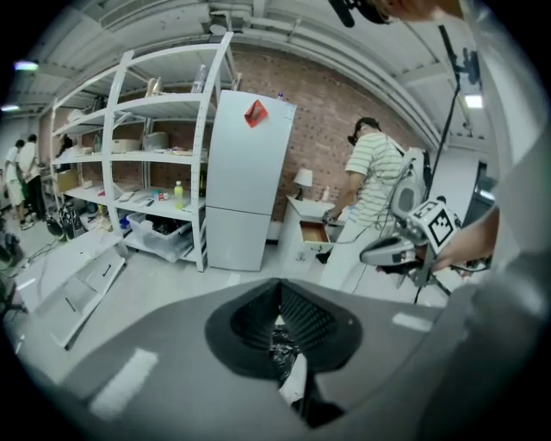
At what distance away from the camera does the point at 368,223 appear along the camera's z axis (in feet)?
2.26

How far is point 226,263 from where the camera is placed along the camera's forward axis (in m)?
1.19

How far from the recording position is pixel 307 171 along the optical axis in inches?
56.09

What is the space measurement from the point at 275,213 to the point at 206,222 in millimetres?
926

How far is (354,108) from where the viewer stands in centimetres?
132.8

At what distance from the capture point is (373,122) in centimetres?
64.2

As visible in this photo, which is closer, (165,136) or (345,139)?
(165,136)

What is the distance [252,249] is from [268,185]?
1.963ft

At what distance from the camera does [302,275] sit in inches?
55.92

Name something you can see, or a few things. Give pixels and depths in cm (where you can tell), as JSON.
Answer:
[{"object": "bag", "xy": [281, 346]}, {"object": "white fridge", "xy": [244, 186], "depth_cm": 93.2}]

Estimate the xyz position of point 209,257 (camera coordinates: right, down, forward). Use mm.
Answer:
(-641, 404, 1140)

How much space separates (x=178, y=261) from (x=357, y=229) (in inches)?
65.29

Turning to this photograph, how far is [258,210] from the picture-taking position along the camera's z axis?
1.03 m

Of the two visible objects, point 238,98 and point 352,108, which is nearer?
point 238,98

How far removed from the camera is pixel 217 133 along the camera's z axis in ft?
2.46

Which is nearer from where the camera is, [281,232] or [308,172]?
[308,172]

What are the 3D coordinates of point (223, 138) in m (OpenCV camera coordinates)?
(-0.359, -0.529, 0.771)

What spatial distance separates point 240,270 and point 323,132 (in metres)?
1.92
